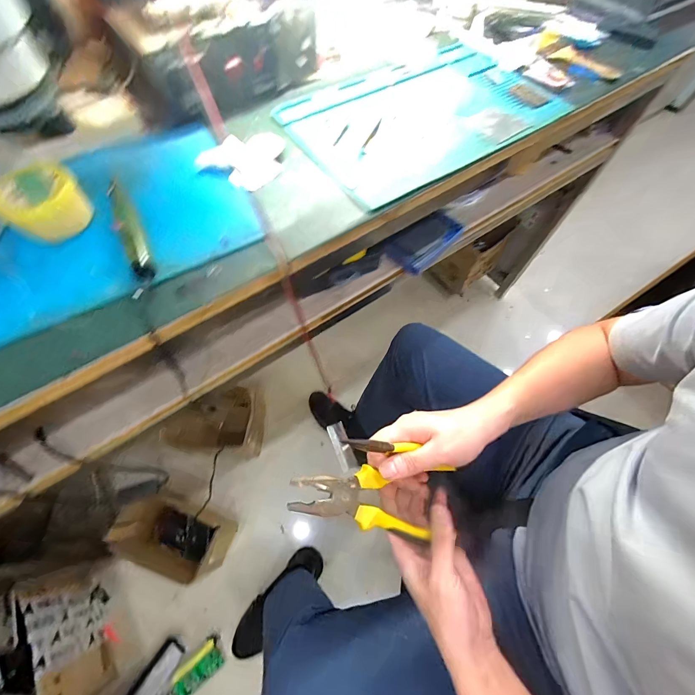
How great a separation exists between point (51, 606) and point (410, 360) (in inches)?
36.41

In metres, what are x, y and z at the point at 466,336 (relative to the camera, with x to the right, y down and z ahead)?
(0.467, -0.045, 1.254)

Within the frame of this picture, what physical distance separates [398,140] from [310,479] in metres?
0.58

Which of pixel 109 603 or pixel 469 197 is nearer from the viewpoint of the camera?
pixel 469 197

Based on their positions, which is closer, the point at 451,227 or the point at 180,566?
the point at 451,227

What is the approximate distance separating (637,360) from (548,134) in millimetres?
353

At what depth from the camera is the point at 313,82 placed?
0.50 m

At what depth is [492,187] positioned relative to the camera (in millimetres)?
575

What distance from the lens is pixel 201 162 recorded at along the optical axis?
1.272 feet

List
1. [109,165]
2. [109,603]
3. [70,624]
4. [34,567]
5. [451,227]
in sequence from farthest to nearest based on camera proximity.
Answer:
[109,603] > [70,624] > [34,567] > [451,227] > [109,165]

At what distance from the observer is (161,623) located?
765 millimetres

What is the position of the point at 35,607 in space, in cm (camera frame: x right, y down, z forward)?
(-64.0, 53.4, 65.3)

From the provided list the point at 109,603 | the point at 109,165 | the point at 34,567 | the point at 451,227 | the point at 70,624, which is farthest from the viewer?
the point at 109,603

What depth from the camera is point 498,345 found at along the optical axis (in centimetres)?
126.5

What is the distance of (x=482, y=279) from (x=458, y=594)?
3.625ft

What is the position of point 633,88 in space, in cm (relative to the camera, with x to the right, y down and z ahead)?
(45.1, -40.9, 50.2)

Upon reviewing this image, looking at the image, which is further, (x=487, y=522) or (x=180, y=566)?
(x=180, y=566)

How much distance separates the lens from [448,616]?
0.887 feet

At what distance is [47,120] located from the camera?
393 mm

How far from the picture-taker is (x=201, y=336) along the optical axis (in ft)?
1.47

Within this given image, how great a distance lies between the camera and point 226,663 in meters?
0.75

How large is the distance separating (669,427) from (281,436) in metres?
0.91

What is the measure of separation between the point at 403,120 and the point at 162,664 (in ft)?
4.10
